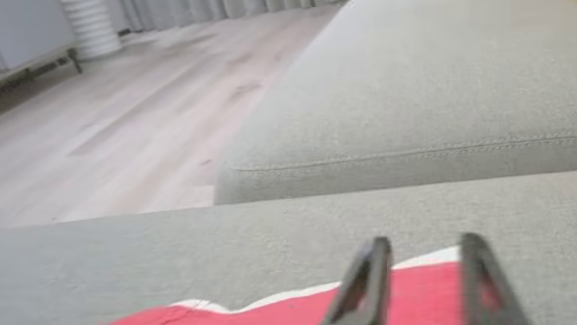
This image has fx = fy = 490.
depth reading for pixel column 144, row 28: 4.03 m.
distance pixel column 144, row 28 to pixel column 276, row 64: 1.99 m.
pixel column 130, row 91 range from camera: 2.47 m.
camera distance pixel column 1, row 156 minus pixel column 566, row 190: 1.74 m.
